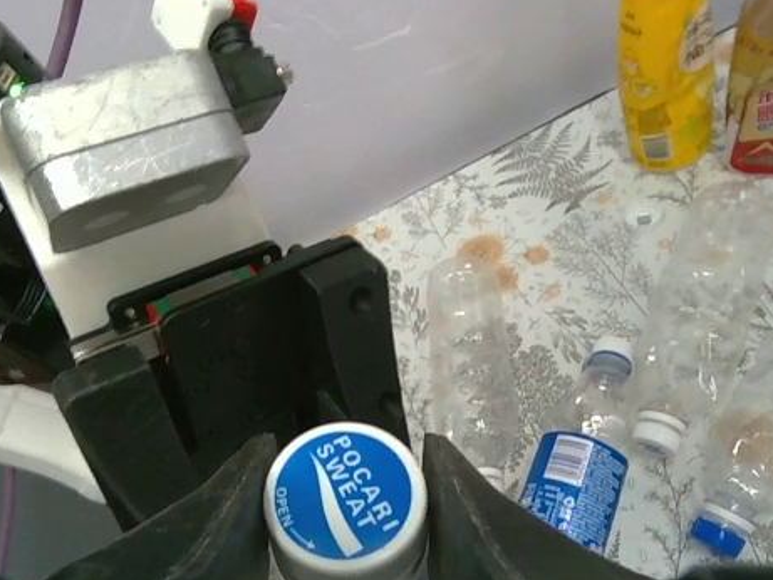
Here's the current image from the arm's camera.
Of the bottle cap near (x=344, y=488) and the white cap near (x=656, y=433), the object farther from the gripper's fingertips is the white cap.
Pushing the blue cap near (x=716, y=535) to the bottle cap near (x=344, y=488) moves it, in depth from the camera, closer
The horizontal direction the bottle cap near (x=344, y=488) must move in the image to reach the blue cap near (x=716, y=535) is right.
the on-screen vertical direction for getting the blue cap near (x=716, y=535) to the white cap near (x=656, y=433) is up
